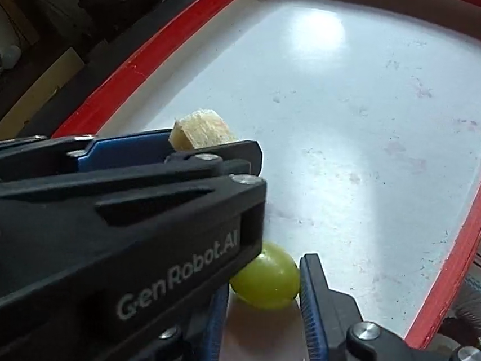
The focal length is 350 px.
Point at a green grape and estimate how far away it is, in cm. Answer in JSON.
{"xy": [270, 281], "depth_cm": 11.2}
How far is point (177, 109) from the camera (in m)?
0.202
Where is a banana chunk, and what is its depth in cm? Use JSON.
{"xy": [204, 129], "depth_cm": 14.8}
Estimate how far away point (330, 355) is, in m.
0.071
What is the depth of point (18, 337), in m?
0.027
